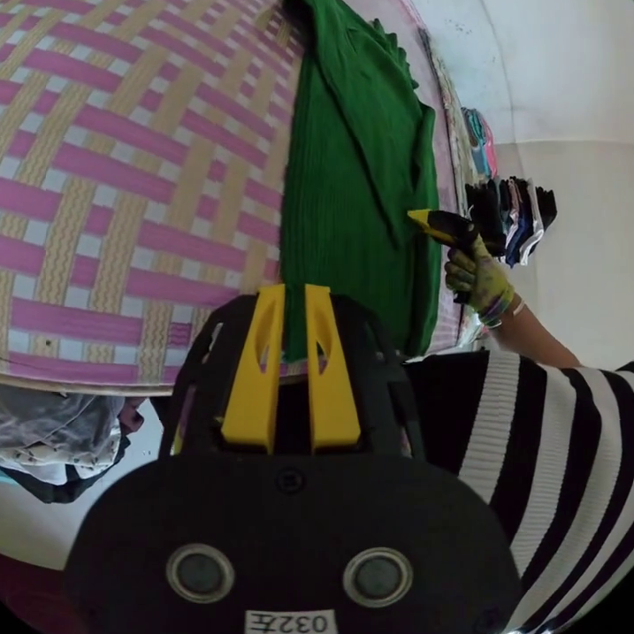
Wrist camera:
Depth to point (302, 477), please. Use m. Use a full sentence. Point (302, 477) appears at a camera distance of 0.051 meters.
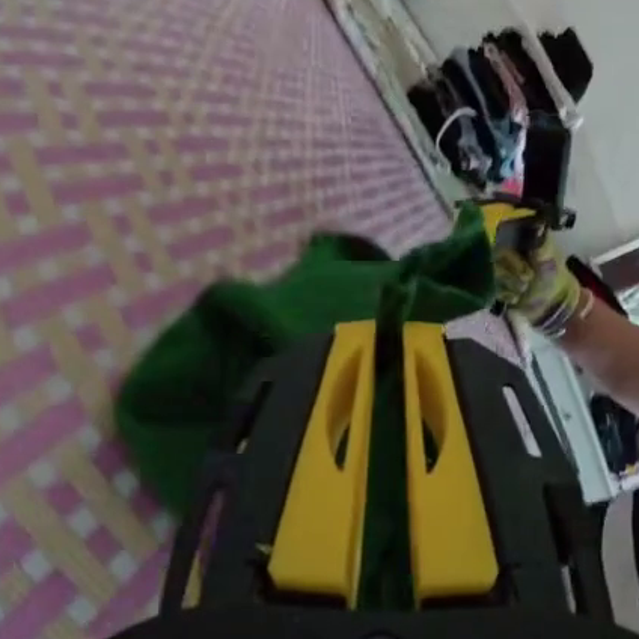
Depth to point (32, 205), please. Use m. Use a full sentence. Point (32, 205) appears at a camera distance of 0.154 meters.
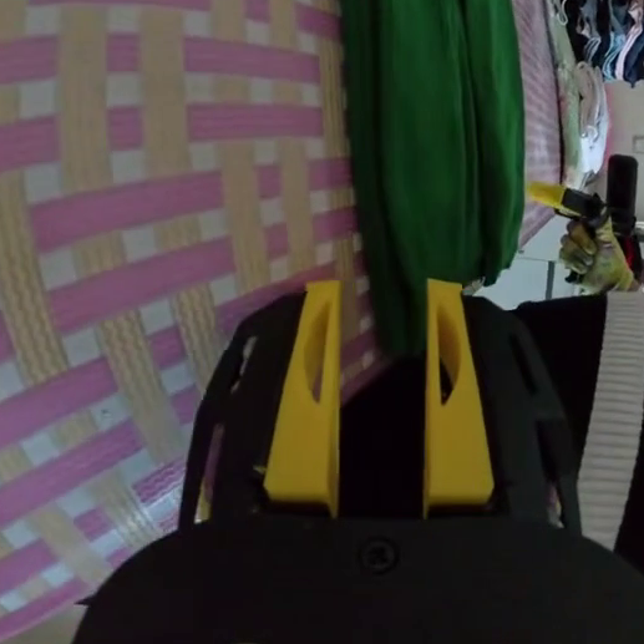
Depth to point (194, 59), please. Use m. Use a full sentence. Point (194, 59) appears at a camera distance of 0.087 meters.
